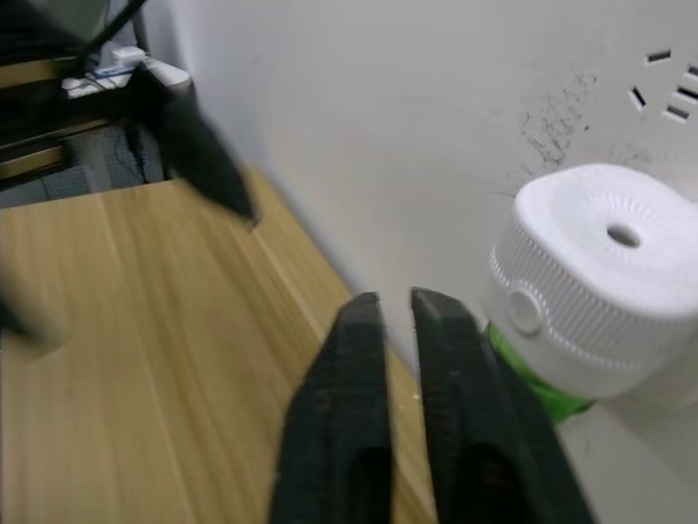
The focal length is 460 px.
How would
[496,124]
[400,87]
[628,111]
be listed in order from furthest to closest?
1. [400,87]
2. [496,124]
3. [628,111]

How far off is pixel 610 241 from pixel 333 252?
1.209 ft

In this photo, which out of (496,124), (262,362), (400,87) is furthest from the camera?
(262,362)

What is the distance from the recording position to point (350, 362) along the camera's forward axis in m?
0.072

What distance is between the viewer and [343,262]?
18.41 inches

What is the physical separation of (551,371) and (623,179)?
0.222 feet

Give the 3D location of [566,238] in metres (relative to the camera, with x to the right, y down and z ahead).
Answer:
(0.059, -0.006, 0.121)

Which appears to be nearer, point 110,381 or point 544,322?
point 544,322

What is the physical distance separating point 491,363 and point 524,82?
0.625 ft

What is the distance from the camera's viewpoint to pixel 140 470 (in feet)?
1.013

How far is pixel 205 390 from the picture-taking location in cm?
35.9

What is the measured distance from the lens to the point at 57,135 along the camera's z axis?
6.55 inches

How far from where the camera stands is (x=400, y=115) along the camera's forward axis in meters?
0.318

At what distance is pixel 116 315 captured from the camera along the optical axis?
0.402 meters

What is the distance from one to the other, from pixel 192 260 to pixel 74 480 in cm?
21.9

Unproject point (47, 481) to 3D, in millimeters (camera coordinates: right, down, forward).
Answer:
(-196, 143, 298)

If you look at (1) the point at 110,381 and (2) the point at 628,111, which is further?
(1) the point at 110,381

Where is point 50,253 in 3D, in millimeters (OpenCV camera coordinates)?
(-296, -9, 453)

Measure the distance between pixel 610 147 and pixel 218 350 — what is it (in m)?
0.325

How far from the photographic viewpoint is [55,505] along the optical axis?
289 millimetres

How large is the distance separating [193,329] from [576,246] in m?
0.348

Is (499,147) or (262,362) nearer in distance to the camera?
(499,147)

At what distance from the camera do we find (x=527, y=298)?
12.7cm
